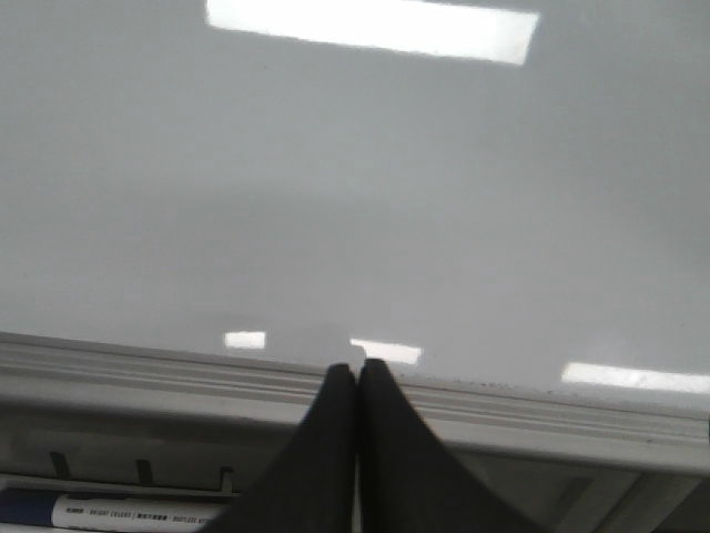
The approach-axis offset between the TCP and the white label at (x=129, y=515) is 10.8 centimetres.
To center the white label at (x=129, y=515) on the tool axis, the gripper moves 11.1 centimetres to the left and 14.1 centimetres down.
